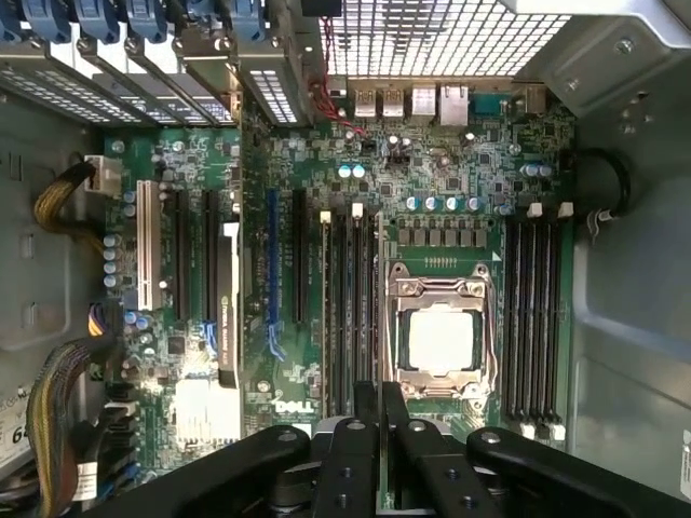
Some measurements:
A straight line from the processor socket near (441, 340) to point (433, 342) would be 0.5 cm long.
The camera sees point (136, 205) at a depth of 28.5 cm.
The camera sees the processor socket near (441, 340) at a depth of 28.6 cm.
